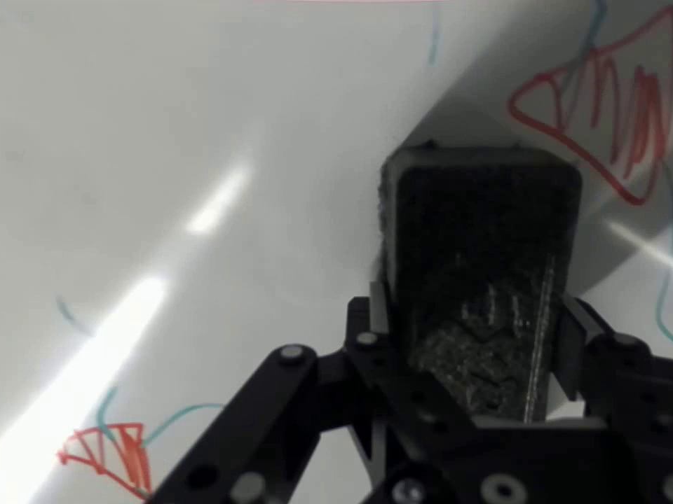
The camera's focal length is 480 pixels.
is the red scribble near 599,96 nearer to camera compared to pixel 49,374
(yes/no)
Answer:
Yes
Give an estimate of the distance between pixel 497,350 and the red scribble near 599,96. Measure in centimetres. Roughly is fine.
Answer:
8 centimetres
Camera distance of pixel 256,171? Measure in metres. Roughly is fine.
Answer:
0.15 metres
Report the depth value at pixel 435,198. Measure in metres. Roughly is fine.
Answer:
0.13 metres
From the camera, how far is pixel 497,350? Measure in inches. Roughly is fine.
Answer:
6 inches
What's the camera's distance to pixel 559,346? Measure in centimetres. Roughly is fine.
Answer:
14 centimetres
